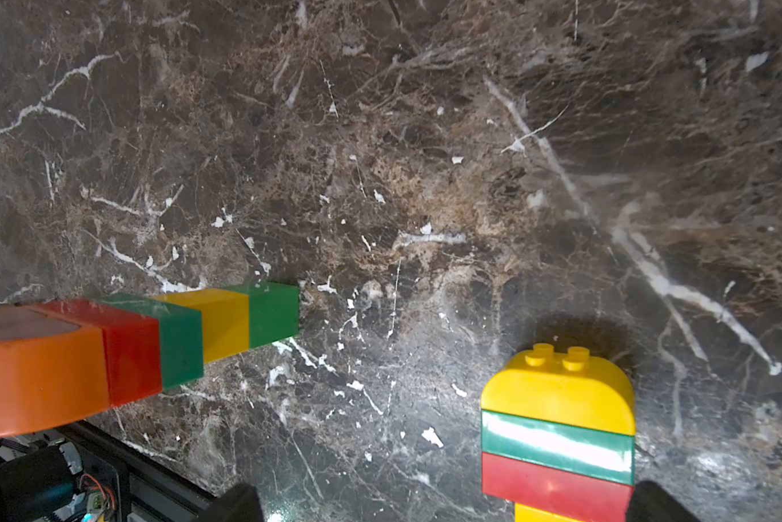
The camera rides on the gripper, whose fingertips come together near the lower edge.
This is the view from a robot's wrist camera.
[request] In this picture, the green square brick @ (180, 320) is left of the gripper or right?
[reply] left
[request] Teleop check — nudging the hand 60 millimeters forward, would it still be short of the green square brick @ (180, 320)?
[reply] Yes.
